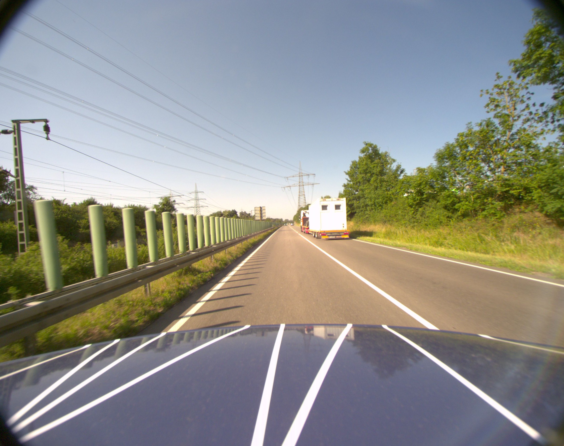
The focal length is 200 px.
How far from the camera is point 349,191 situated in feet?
96.4

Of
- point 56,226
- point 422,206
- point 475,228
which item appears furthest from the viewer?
point 56,226

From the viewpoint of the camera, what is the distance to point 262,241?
19118 millimetres

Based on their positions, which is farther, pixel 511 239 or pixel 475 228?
pixel 475 228

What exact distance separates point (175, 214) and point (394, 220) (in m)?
68.5

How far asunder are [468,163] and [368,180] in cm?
1800

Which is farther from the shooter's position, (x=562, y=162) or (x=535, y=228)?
(x=535, y=228)

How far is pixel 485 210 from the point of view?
38.4 feet

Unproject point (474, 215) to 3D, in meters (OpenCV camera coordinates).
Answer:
(11.65, -0.60, 12.07)

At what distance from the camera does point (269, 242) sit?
689 inches

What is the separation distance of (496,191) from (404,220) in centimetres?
775

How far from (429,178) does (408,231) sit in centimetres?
422

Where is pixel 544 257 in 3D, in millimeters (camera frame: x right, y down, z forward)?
(9241, 1138, 7004)

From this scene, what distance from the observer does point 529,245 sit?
7378mm

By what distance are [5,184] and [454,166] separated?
168 feet

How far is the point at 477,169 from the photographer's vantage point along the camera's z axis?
434 inches

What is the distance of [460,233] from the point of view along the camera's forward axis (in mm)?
11114

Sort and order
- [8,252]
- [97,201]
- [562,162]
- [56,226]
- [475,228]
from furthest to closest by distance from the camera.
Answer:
[97,201]
[56,226]
[8,252]
[475,228]
[562,162]

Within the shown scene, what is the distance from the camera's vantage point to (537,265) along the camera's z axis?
6.61 meters

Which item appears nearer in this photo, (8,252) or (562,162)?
(562,162)

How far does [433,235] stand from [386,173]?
12.0 m

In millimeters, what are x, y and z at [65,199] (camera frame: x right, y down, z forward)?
(-39588, -4616, 35993)

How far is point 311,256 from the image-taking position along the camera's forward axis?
9.73 m
